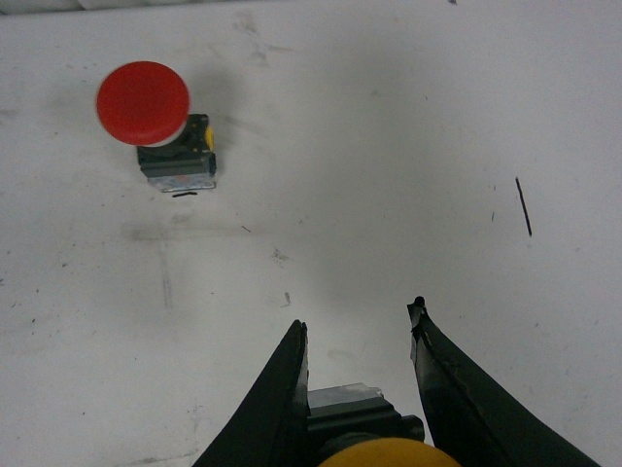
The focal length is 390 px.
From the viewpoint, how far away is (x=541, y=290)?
232 millimetres

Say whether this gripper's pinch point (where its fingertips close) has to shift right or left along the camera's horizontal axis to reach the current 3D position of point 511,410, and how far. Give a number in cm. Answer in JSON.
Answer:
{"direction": "right", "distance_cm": 2.7}

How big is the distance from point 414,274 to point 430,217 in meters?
0.04

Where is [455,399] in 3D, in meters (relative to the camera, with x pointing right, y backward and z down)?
(0.028, -0.074, 0.031)

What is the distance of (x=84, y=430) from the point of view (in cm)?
20.2

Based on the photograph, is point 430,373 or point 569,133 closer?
point 430,373

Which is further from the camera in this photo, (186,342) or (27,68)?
(27,68)

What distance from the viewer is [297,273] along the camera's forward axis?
225mm

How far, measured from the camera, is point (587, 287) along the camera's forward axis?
0.766 feet

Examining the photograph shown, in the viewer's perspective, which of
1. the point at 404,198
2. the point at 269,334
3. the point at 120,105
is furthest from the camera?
the point at 404,198

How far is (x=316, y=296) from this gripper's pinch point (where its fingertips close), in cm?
12.3

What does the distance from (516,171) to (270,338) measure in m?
0.19

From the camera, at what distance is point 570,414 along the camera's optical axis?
0.713 ft

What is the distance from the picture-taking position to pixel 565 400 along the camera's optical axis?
0.22 m

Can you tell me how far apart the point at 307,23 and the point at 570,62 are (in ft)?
0.61

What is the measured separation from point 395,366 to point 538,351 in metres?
0.09

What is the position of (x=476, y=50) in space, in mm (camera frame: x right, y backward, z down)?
(114, -266, -130)

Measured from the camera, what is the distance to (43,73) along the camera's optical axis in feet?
0.80

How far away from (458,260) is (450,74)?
0.417 ft

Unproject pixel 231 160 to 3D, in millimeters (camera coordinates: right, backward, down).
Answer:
(-49, -237, -48)

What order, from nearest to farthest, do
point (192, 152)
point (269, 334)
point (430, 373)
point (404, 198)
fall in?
point (430, 373), point (192, 152), point (269, 334), point (404, 198)

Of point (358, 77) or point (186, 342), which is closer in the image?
point (186, 342)

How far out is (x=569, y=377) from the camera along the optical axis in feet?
0.73

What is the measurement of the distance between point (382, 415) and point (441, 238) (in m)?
0.16

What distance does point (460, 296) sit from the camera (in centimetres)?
22.8

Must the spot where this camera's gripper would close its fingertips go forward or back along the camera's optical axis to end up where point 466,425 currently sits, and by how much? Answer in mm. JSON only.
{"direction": "back", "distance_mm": 30}

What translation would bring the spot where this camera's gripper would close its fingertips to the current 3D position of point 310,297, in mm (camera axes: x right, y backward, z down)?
(-8, -122, 11)
